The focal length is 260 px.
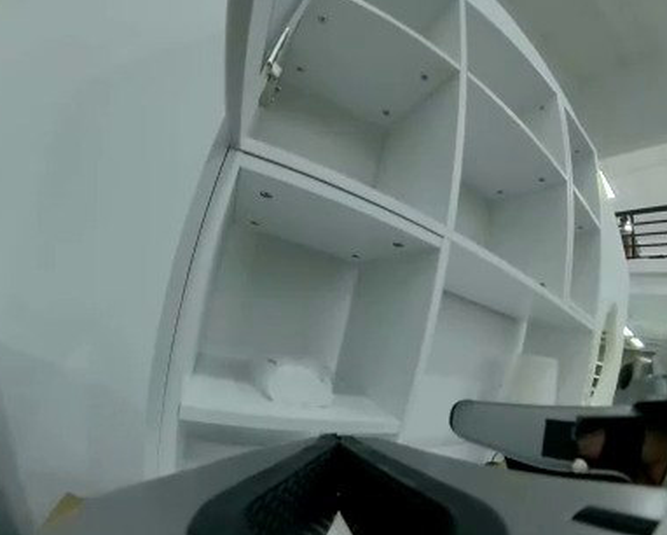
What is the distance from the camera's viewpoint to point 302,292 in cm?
50.4

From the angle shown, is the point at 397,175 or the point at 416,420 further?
the point at 416,420

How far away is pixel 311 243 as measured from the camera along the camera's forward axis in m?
0.480

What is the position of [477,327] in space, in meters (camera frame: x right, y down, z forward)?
(0.410, 0.164, 0.676)

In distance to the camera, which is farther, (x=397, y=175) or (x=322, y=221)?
(x=397, y=175)

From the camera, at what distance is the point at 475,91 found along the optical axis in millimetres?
419

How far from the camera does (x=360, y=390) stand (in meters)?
0.395

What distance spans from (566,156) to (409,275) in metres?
0.607

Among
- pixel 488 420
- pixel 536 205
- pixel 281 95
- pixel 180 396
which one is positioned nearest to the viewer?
pixel 488 420

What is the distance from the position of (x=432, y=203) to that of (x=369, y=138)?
0.302 m

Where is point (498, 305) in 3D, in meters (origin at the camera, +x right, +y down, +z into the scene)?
(0.440, 0.091, 0.627)

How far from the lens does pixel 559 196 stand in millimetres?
529

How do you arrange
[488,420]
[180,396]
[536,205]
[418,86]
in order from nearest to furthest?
[488,420], [180,396], [418,86], [536,205]

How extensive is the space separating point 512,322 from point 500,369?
15.8 centimetres

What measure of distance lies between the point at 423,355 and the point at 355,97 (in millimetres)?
536

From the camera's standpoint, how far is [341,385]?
1.366 feet

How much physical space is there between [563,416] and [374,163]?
1.934ft

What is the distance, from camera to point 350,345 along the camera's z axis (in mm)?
467

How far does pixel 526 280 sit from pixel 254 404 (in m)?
0.467

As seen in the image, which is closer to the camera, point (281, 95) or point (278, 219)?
point (278, 219)

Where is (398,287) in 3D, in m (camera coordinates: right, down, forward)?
(0.098, 0.029, 0.386)

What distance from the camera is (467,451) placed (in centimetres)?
62.1

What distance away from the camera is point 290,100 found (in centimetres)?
53.1
